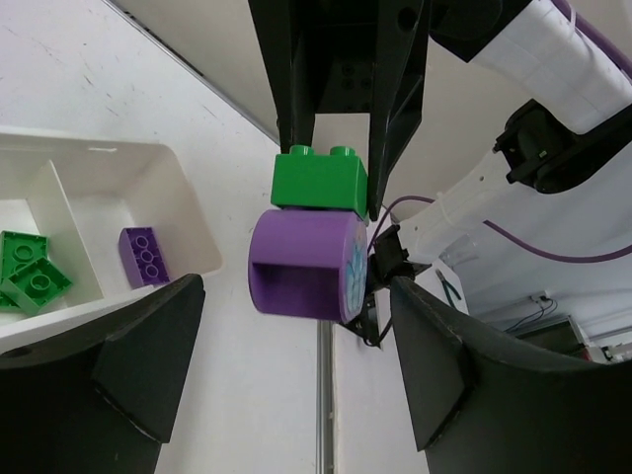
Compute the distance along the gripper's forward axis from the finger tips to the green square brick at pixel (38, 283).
8.1 centimeters
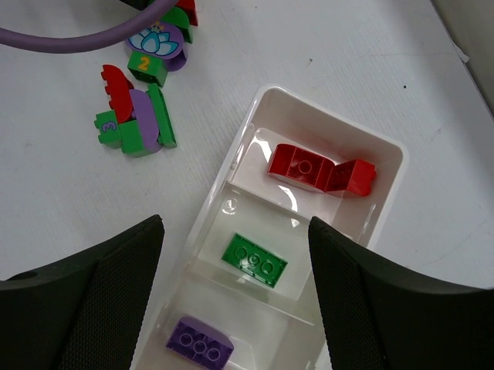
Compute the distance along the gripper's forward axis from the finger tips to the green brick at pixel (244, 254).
6.9 centimeters
